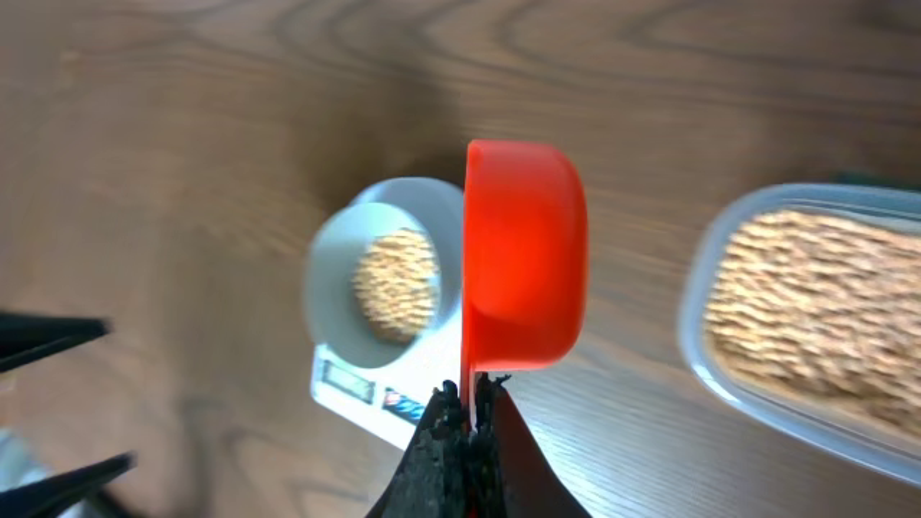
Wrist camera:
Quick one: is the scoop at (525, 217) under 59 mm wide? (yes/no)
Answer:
yes
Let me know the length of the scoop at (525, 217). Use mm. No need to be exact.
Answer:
54 mm
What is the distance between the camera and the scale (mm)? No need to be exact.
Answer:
401 mm
